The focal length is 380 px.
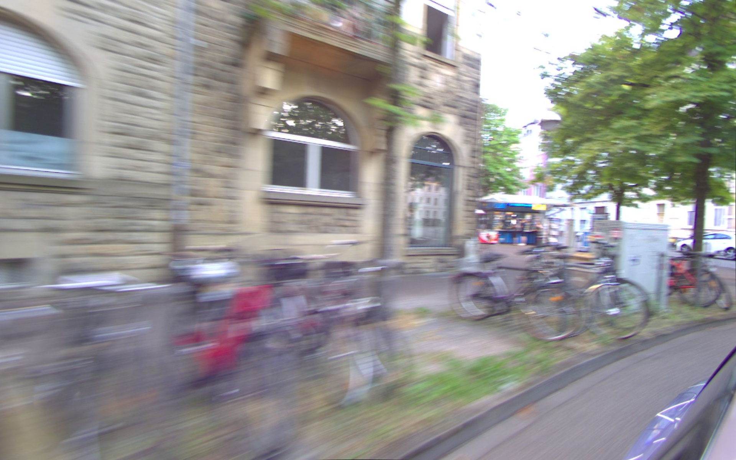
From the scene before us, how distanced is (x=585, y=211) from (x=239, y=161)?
4868 centimetres

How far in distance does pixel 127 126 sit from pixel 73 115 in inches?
27.5

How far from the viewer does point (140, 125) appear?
19.8ft

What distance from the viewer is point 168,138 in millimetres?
6369

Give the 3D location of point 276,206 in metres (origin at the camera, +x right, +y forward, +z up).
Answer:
(-1.69, 7.44, 0.36)

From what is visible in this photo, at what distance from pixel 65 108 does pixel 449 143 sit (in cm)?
815

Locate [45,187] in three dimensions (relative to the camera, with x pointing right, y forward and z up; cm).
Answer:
(-433, 519, 50)

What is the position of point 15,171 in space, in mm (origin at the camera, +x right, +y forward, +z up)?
(-4804, 5254, 722)

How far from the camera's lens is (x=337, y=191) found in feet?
28.0

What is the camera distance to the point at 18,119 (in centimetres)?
1009

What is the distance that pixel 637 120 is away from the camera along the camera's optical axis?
28.5 feet

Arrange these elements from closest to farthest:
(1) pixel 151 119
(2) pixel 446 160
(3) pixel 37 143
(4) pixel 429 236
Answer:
(3) pixel 37 143
(1) pixel 151 119
(2) pixel 446 160
(4) pixel 429 236

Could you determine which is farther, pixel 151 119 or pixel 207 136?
pixel 207 136

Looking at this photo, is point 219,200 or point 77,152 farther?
point 219,200

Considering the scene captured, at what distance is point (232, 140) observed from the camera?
693 cm

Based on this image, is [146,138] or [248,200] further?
[248,200]

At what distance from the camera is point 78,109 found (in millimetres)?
5633

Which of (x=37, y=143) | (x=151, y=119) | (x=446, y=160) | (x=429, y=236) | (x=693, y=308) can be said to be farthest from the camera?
(x=429, y=236)

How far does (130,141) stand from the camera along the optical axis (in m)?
5.91

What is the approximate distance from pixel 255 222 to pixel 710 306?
8.48m

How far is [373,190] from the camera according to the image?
8581 millimetres

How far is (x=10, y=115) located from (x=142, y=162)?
276 inches

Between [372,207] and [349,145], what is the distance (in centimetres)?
146
